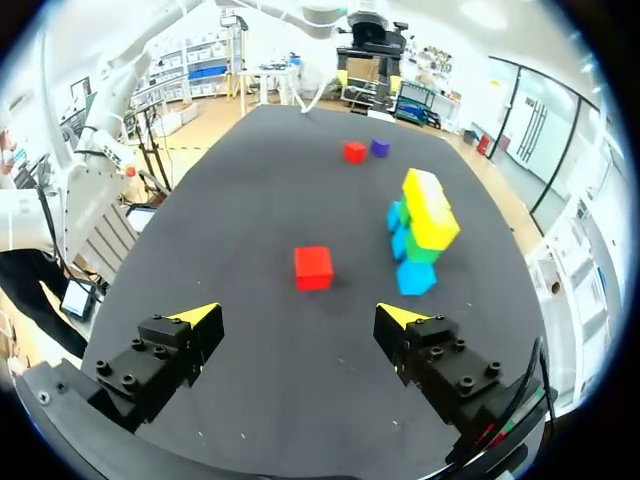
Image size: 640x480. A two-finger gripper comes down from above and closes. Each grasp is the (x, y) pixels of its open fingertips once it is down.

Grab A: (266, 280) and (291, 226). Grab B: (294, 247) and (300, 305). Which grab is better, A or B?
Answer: B

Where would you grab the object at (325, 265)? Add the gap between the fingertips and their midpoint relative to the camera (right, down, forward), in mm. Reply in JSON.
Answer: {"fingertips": [[284, 273], [337, 272]], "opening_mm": 53, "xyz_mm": [5, 39, 204]}

